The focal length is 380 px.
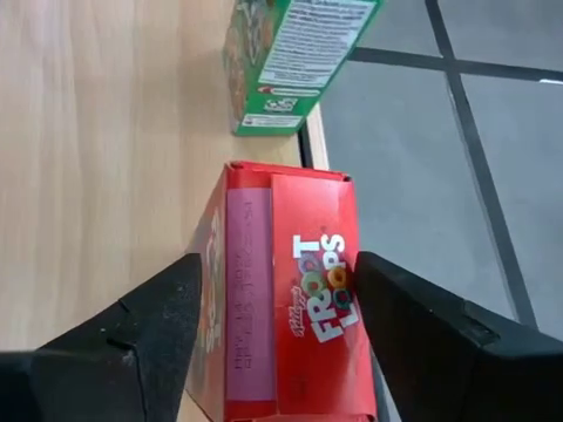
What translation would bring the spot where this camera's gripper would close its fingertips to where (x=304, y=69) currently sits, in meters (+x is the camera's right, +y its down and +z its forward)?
(0.009, -0.086, 0.075)

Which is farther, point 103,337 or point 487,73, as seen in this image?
point 487,73

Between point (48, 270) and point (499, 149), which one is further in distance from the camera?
point (499, 149)

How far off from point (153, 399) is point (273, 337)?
3.4 cm

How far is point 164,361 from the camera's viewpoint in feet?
0.240

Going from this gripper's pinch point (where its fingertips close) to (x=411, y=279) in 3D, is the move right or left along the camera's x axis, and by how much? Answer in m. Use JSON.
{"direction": "right", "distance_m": 0.027}

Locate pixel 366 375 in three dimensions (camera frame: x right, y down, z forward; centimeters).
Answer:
(2.1, 4.1, 9.8)

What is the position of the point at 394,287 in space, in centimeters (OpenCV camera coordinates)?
(2.5, 1.7, 8.6)

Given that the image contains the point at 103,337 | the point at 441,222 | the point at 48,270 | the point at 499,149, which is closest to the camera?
the point at 103,337

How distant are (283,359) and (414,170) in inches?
52.50

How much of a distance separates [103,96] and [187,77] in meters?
0.052

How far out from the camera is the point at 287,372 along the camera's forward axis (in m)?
0.092

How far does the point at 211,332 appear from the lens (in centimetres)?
10.6

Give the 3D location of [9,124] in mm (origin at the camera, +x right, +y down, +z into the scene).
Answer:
(-153, -48, 202)

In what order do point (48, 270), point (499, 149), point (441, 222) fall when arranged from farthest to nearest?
point (499, 149) > point (441, 222) > point (48, 270)

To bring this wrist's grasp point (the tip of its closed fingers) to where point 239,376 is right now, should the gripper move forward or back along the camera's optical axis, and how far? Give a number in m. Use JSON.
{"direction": "back", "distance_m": 0.020}

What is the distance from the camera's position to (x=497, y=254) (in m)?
1.329

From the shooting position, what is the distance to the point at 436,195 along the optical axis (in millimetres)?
1333

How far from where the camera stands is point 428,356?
74 mm

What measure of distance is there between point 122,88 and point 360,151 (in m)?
1.137

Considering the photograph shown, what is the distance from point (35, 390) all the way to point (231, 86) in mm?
218

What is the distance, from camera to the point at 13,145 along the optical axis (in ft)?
0.655

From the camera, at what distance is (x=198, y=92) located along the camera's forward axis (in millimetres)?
239

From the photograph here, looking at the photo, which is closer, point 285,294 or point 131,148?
point 285,294

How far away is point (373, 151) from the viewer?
131.3cm

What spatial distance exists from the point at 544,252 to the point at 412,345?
5.184ft

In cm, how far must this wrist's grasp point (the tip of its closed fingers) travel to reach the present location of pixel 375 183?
121.6
